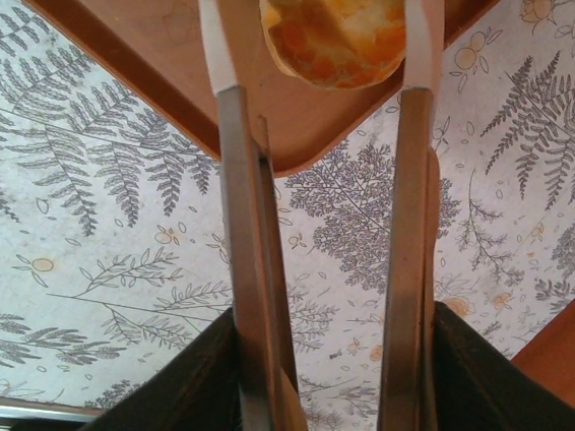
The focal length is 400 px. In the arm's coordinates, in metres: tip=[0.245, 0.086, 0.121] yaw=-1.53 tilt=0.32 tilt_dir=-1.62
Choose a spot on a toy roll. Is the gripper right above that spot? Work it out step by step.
Toy roll: pixel (330, 14)
Going straight down, the gripper lands at: (334, 323)
Error right in the image: about 0.022 m
Error up in the image: about 0.063 m
Image right, in the arm's axes = (cos(yaw), sin(yaw)) = (cos(-1.53), sin(-1.53)) = (0.041, -0.999)
Image up, in the arm's axes = (-sin(yaw), cos(yaw)) = (0.999, 0.041)
Move = error right * image right + error up * image up = 0.022 * (0.041, -0.999) + 0.063 * (0.999, 0.041) = (0.064, -0.019) m
New position = tip + move = (0.245, 0.086) + (0.064, -0.019) = (0.309, 0.067) m
Distance to move = sqrt(0.064^2 + (-0.019)^2) = 0.067 m
Lined up (within 0.02 m)? 0.067 >= 0.02, so no
